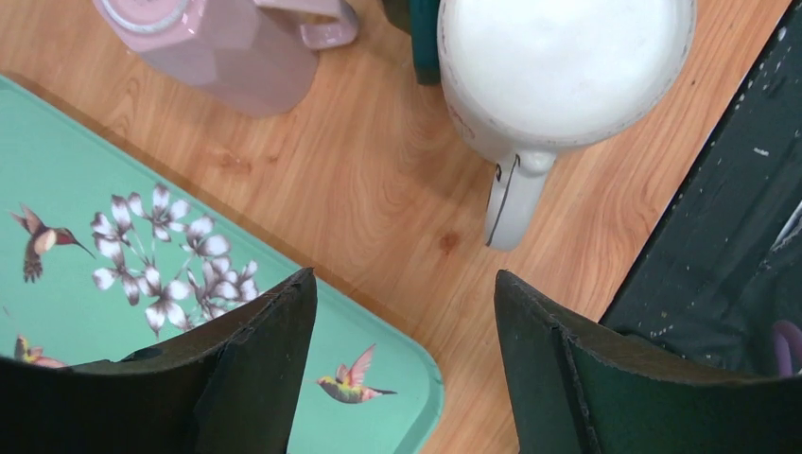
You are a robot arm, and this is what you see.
1. Which appears later when sweeping across the photo from left to right, the pink mug at pixel 235,46 or the white mug at pixel 561,68?
the white mug
2. If you trim the photo inward from its right edge, which gets cut off first, the pink mug at pixel 235,46 or the white mug at pixel 561,68?
the white mug
3. Which side of the image, left or right, is nearer to the tray at pixel 171,265?
left
